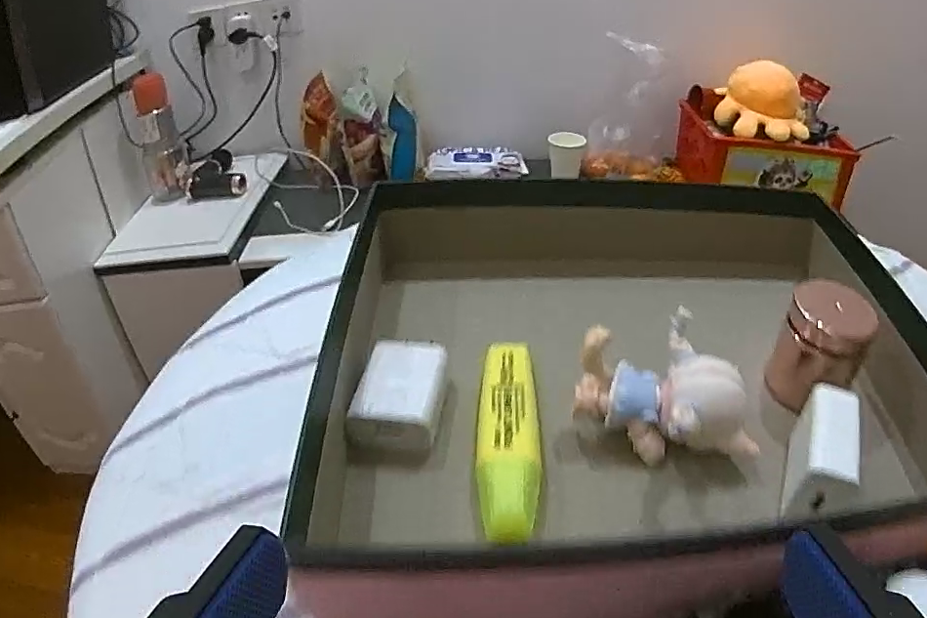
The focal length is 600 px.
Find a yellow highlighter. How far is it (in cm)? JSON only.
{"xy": [510, 442], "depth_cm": 24.6}
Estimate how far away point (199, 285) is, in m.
0.938
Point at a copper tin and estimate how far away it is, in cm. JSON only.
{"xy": [823, 345], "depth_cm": 25.4}
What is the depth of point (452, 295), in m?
0.345
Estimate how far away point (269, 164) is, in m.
1.131
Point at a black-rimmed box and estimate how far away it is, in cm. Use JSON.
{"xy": [320, 379], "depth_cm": 21.7}
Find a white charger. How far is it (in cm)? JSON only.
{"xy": [398, 393], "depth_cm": 25.6}
